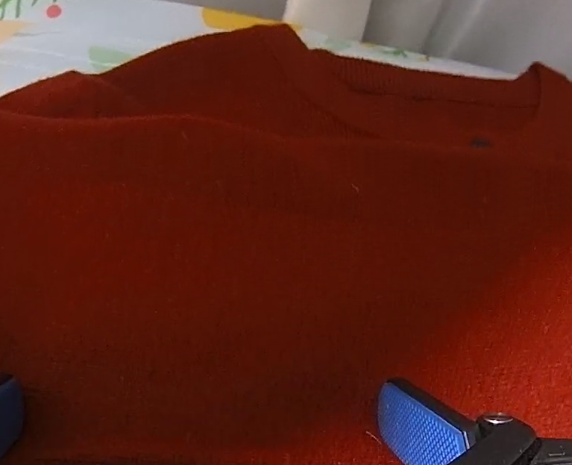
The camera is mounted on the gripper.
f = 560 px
| estimated depth of the rust-red knitted sweater located at [234, 242] | 0.190 metres |
| the spot at [108, 201] vs the spot at [490, 196] closest | the spot at [108, 201] |
| true distance the rust-red knitted sweater located at [234, 242] to the spot at [169, 328] | 0.041 metres |
| the spot at [169, 328] vs the spot at [57, 441] closest | the spot at [57, 441] |
| the spot at [310, 460] depth value | 0.138 metres |
| spatial distance the spot at [108, 201] to the spot at [57, 441] | 0.091 metres |
| estimated 3D distance, the spot at [490, 196] to the spot at [566, 398] | 0.094 metres |
